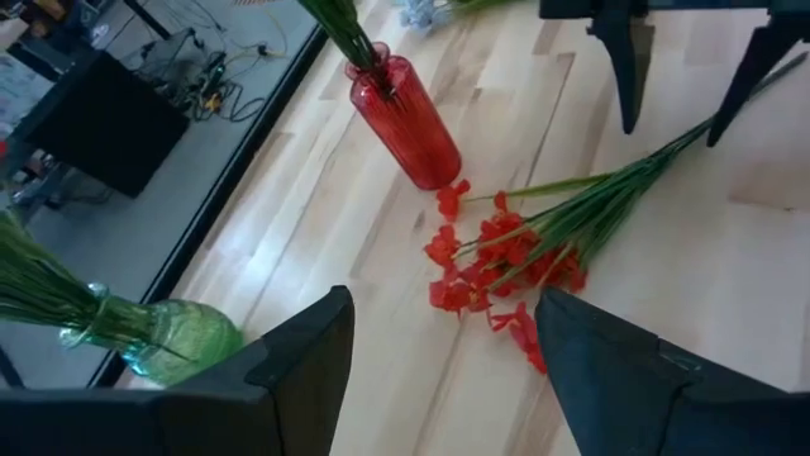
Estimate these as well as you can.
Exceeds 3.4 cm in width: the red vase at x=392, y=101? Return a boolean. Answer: True
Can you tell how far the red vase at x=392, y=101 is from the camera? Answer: Approximately 295 mm.
